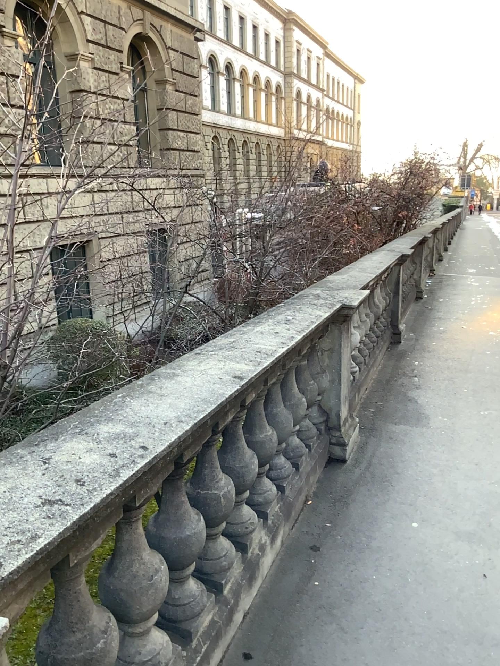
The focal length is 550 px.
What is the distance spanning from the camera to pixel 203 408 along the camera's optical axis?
1569mm

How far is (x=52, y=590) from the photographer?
49.4 inches

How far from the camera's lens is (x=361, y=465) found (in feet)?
11.3

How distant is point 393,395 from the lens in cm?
466

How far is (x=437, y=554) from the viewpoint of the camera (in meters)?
2.59

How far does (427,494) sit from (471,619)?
95 centimetres

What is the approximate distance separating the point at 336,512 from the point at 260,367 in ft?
4.41

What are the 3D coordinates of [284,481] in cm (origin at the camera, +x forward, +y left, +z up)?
(281, -18, -79)

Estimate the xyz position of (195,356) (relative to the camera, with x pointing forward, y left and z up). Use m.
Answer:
(2.04, 0.20, -0.11)

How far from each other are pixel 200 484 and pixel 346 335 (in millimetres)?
1884

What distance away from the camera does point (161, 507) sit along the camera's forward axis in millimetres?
1678

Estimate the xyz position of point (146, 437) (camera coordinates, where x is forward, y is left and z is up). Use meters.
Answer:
(1.35, 0.25, -0.27)

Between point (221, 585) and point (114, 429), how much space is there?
1.02 meters

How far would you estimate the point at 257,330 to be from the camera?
2459 millimetres

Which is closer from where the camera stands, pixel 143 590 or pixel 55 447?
pixel 55 447

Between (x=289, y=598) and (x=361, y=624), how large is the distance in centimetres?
31

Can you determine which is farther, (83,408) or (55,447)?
(83,408)

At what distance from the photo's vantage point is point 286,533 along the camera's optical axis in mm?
2705

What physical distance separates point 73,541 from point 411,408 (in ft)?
12.1

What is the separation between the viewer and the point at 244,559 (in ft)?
7.42
